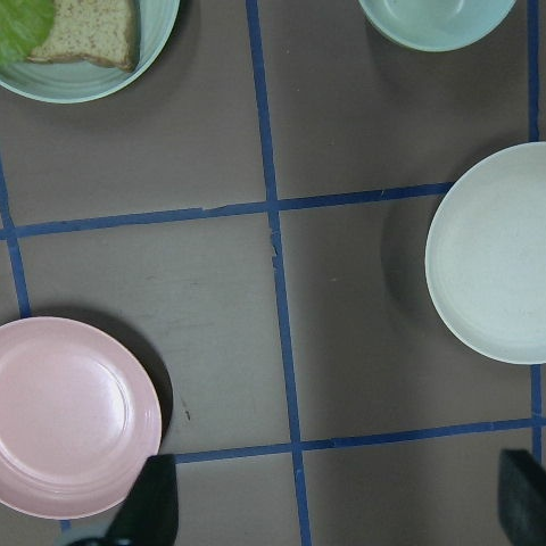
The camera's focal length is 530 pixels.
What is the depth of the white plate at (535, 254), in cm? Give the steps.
Physical size ~ 20.4 cm
Edge pixels: (536, 142), (536, 364)
Size in the image = 364 - 142 = 222 px
Depth = focal length * physical size / size in the image = 530 * 20.4 / 222 = 48.7 cm
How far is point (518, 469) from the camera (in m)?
0.14
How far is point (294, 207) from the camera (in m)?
0.49
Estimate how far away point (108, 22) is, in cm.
43.0
